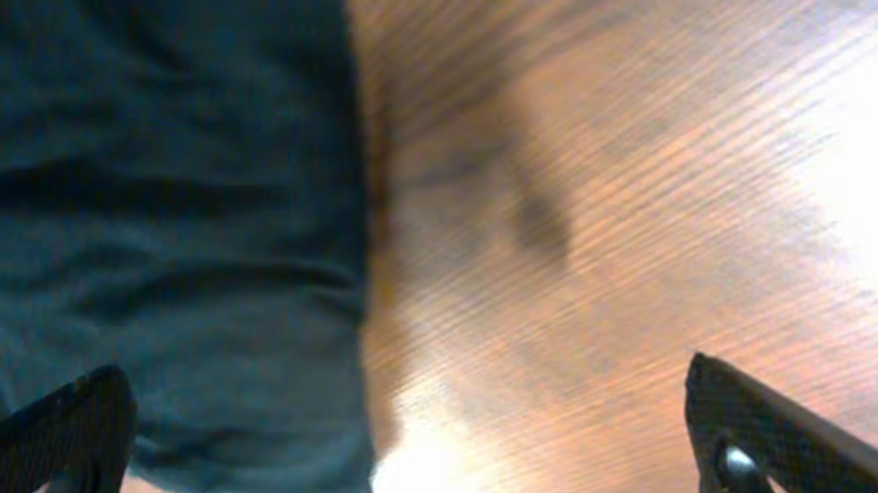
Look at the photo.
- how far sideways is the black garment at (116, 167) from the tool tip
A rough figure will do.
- 7 centimeters to the left to line up with the black garment at (116, 167).
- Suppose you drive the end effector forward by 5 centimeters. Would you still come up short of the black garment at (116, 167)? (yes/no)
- Yes
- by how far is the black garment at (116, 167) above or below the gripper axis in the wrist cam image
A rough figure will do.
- It's 2 centimeters up.
